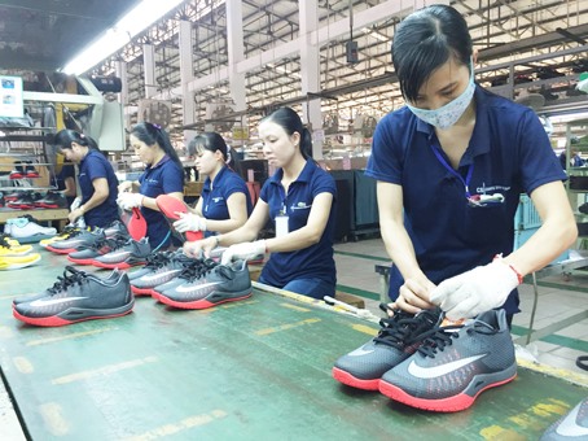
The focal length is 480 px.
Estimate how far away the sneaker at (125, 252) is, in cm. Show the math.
Edge pixels: (94, 266), (147, 238)
Physical size parallel to the image plane ≈ 29.3 cm
Size in pixels = √((147 − 94)² + (266 − 238)²) = 60 px
Distance from the camera = focal length × physical size ÷ size in pixels = 480 × 29.3 ÷ 60 = 234.4 cm
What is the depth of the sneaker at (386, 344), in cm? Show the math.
Edge pixels: (434, 308), (356, 388)
Physical size parallel to the image plane ≈ 22.2 cm
Size in pixels = √((434 − 356)² + (388 − 308)²) = 112 px
Distance from the camera = focal length × physical size ÷ size in pixels = 480 × 22.2 ÷ 112 = 95.1 cm
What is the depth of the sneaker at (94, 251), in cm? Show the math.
Edge pixels: (73, 263), (126, 236)
Physical size parallel to the image plane ≈ 30.9 cm
Size in pixels = √((126 − 73)² + (263 − 236)²) = 59 px
Distance from the camera = focal length × physical size ÷ size in pixels = 480 × 30.9 ÷ 59 = 251.4 cm
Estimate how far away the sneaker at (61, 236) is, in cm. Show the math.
Edge pixels: (42, 247), (78, 225)
Physical size parallel to the image plane ≈ 27.0 cm
Size in pixels = √((78 − 42)² + (247 − 225)²) = 42 px
Distance from the camera = focal length × physical size ÷ size in pixels = 480 × 27.0 ÷ 42 = 308.6 cm
